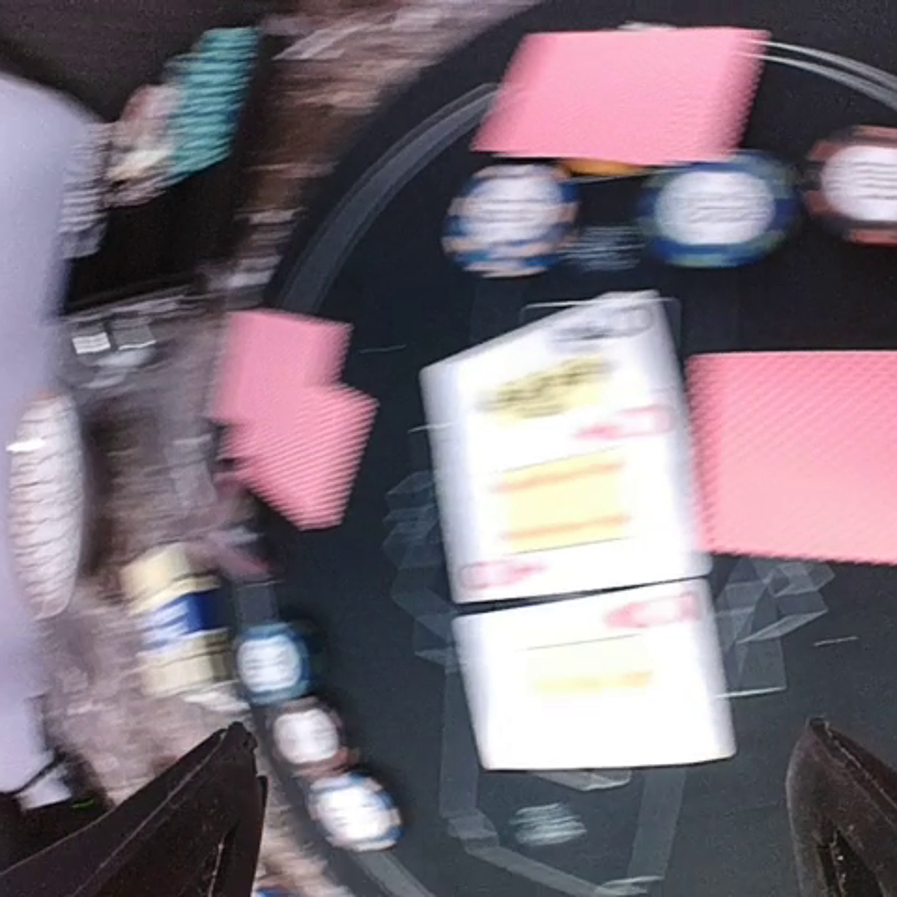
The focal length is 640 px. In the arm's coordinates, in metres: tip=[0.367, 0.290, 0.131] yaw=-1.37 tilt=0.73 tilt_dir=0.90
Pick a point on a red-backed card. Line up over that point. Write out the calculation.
Red-backed card: at (838, 456)
Where the gripper would land: (713, 637)
Gap right in the image ≈ 0.041 m
Gap up in the image ≈ 0.056 m
Image right, in the arm's axes = (cos(yaw), sin(yaw)) = (cos(-1.37), sin(-1.37)) = (0.199, -0.980)
Image up, in the arm's axes = (-sin(yaw), cos(yaw)) = (0.980, 0.199)
Move = gap right * image right + gap up * image up = 0.041 * (0.199, -0.980) + 0.056 * (0.980, 0.199) = (0.063, -0.029) m
Target = tip + move = (0.367, 0.290) + (0.063, -0.029) = (0.430, 0.261) m
Length of the move = sqrt(0.063^2 + (-0.029)^2) = 0.069 m
Lined up before moving (within 0.02 m)? 0.069 >= 0.02, so no
